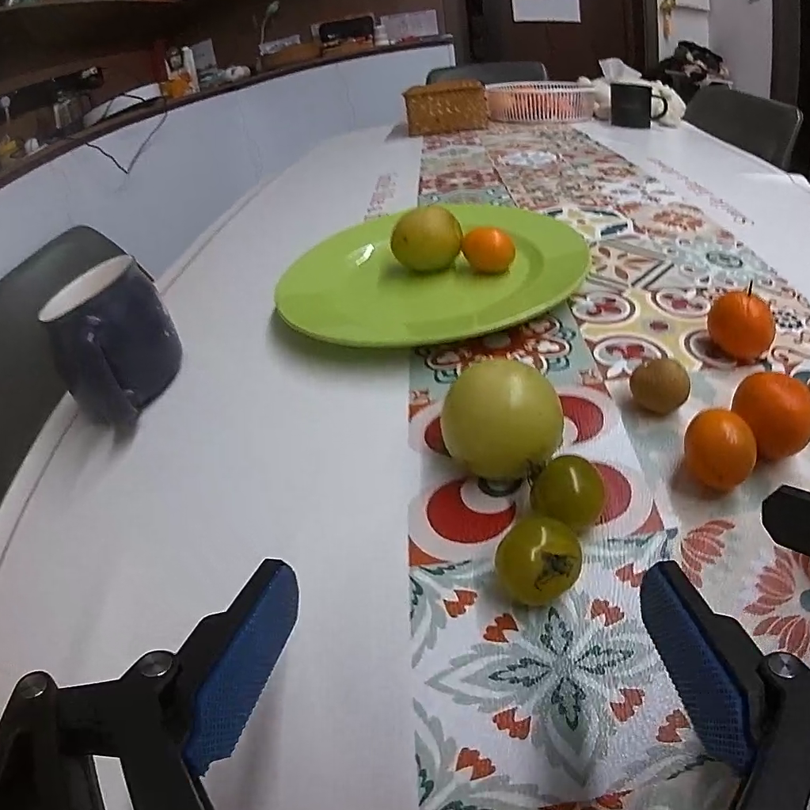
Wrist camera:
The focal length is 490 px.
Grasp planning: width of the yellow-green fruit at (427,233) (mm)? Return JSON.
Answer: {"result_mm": 47}
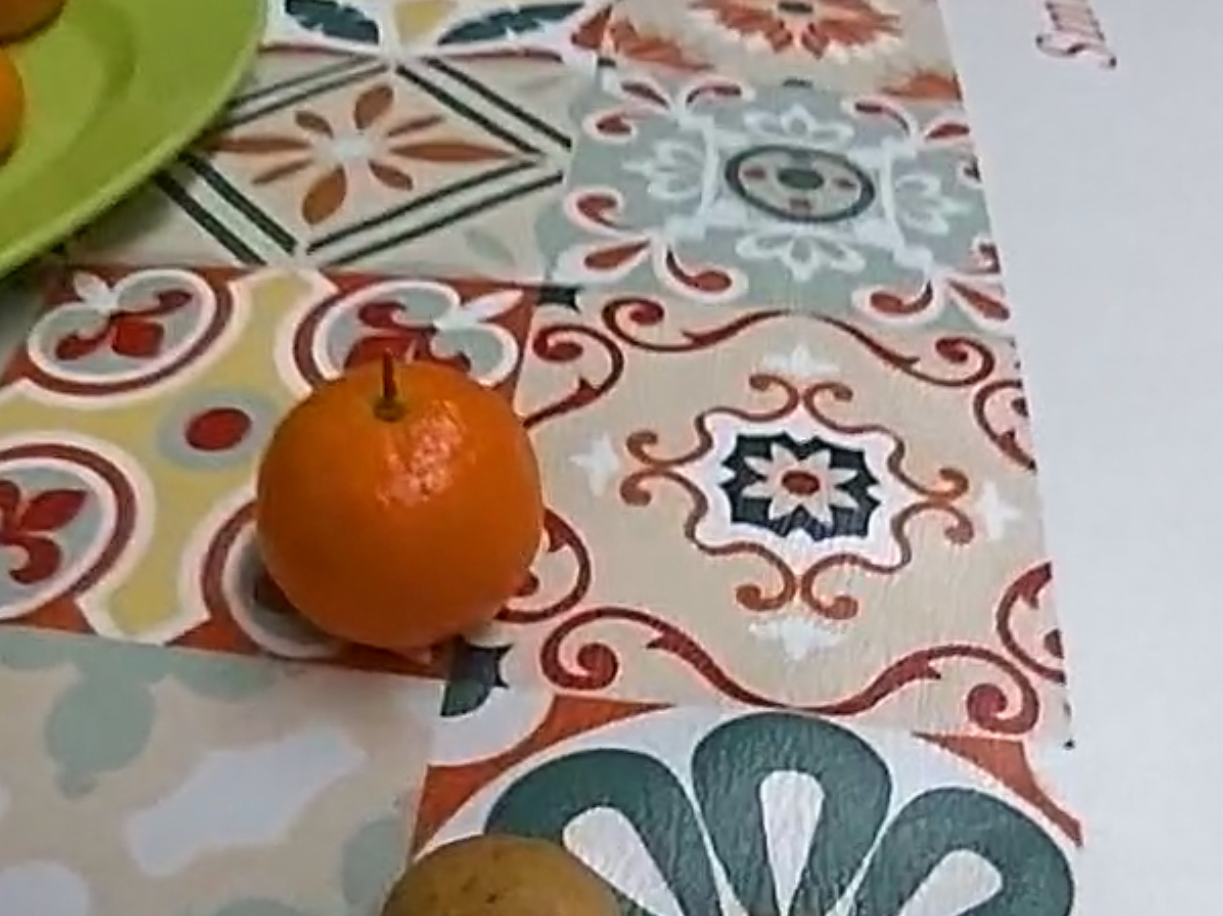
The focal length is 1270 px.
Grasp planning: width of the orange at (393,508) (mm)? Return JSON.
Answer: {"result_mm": 40}
